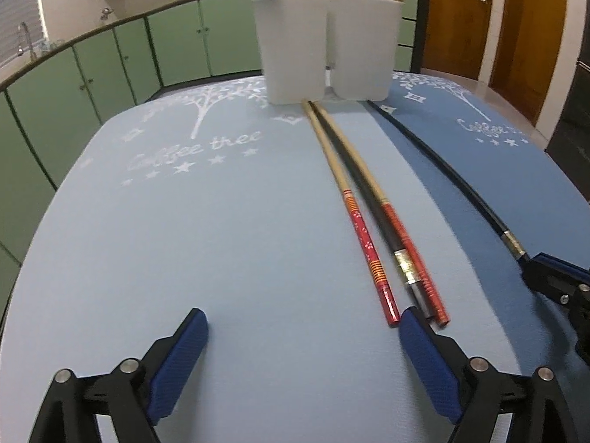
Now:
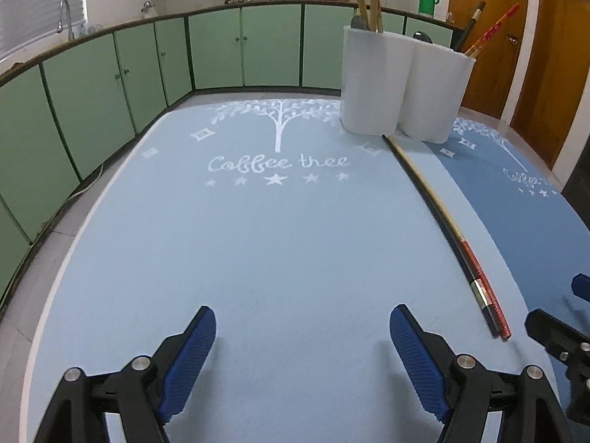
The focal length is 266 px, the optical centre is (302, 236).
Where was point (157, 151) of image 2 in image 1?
[93, 159]
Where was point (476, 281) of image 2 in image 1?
[399, 252]
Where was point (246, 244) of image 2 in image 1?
[143, 237]
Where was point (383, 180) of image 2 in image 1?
[296, 148]
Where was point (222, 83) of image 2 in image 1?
[190, 76]
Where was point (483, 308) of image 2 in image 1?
[409, 285]
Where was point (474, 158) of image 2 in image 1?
[421, 112]
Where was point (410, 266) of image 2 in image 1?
[309, 241]
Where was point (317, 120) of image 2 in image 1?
[242, 99]
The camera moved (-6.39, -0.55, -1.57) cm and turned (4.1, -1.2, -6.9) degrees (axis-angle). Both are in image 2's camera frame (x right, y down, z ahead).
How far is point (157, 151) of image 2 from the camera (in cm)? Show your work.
In image 1: (93, 159)
Lens distortion: too large to triangulate
Estimated depth: about 25.3 cm
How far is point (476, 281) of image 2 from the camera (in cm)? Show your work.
In image 1: (399, 252)
Lens distortion: too large to triangulate
Estimated depth: about 14.7 cm
